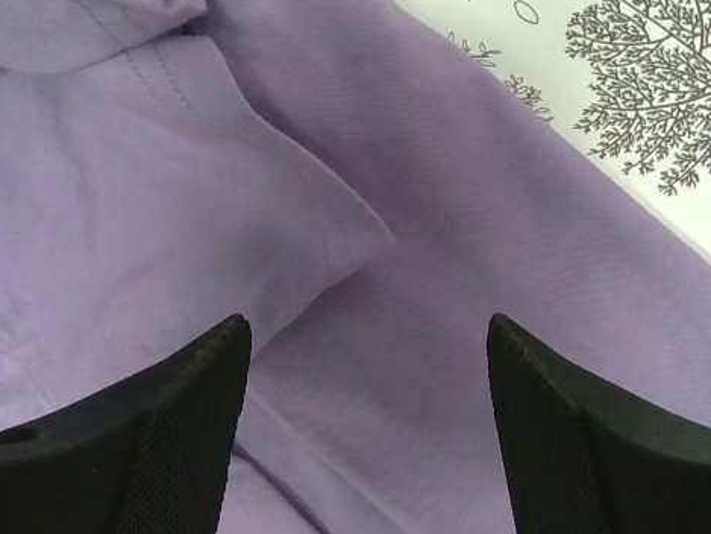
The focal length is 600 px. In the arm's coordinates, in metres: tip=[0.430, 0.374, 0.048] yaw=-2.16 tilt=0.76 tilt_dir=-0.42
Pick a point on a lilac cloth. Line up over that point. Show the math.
Lilac cloth: at (90, 210)
Spot straight below the gripper: (379, 308)
Offset right in the image ≈ -0.083 m
Offset up in the image ≈ 0.027 m
Image right, in the arm's axes = (cos(yaw), sin(yaw)) = (cos(-2.16), sin(-2.16)) = (-0.556, -0.831)
Image up, in the arm's axes = (-sin(yaw), cos(yaw)) = (0.831, -0.556)
Move = offset right · image right + offset up · image up = -0.083 · (-0.556, -0.831) + 0.027 · (0.831, -0.556) = (0.069, 0.054) m
New position = tip + move = (0.430, 0.374) + (0.069, 0.054) = (0.499, 0.428) m
Distance to move = √(0.069² + 0.054²) = 0.088 m
Lined up to begin with (within 0.02 m)? 0.088 ≥ 0.02, so no
